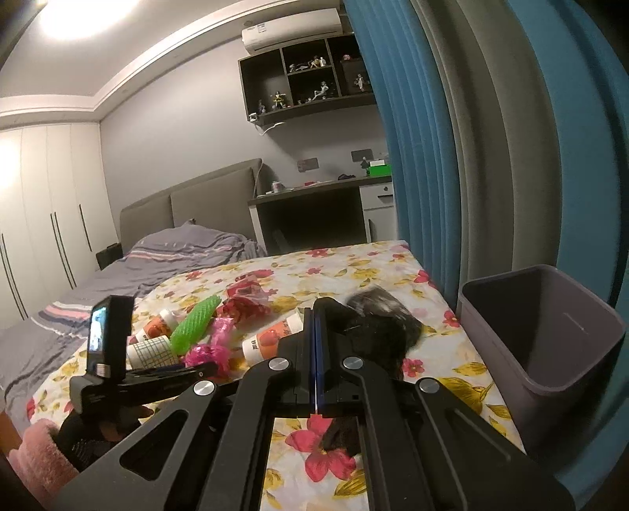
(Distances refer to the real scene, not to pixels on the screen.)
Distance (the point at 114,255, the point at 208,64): 2.3 m.
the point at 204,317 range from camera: 0.3 m.
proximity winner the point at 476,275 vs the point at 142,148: The point at 476,275.
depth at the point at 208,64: 1.7 m.
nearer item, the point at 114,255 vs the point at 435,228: The point at 435,228.
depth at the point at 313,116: 1.8 m.
